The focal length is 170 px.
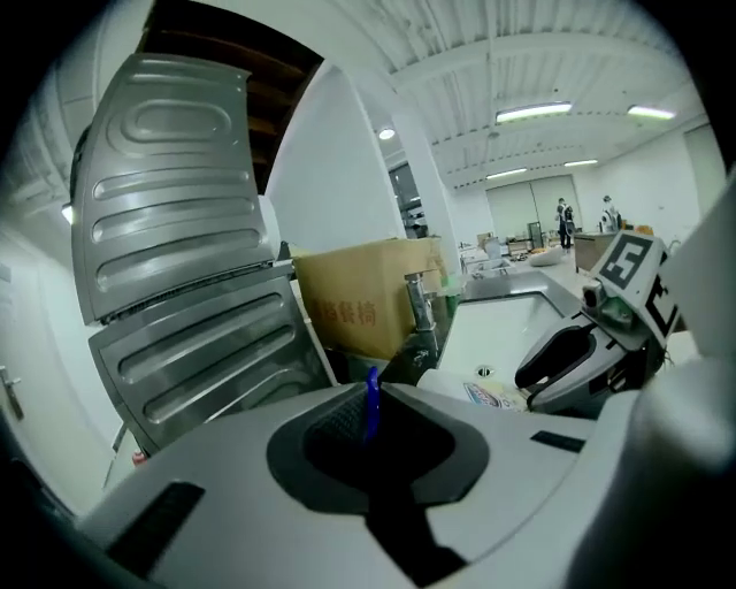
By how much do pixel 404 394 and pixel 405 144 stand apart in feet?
7.19

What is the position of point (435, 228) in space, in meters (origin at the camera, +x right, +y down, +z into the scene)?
(0.658, -0.694, 1.649)

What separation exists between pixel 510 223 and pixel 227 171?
6582 millimetres

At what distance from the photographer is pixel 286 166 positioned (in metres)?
1.28

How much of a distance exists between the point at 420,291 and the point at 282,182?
1697mm

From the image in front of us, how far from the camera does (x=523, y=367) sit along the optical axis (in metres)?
0.15

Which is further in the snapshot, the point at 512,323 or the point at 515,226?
the point at 515,226

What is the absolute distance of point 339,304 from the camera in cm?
64.8

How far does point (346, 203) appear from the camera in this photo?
3.719 feet

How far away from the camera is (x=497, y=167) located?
3.33 metres

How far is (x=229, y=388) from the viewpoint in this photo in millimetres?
299

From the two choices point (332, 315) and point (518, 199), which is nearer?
point (332, 315)

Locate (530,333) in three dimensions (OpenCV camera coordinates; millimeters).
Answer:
(372, 86, 315)

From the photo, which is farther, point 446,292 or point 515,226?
point 515,226

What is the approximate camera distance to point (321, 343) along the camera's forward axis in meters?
0.85

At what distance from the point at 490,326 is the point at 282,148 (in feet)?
6.76

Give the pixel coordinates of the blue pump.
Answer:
(372, 403)

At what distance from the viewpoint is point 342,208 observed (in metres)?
1.16
